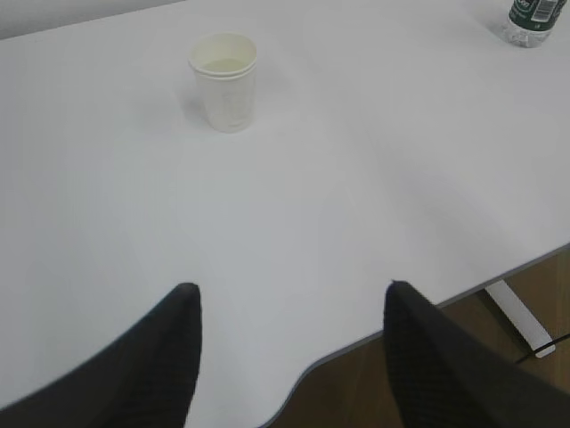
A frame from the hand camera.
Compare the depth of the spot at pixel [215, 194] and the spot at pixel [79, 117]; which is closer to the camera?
spot at pixel [215, 194]

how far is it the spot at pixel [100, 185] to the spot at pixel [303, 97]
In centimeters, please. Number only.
25.0

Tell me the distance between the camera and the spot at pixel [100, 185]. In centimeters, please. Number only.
44.9

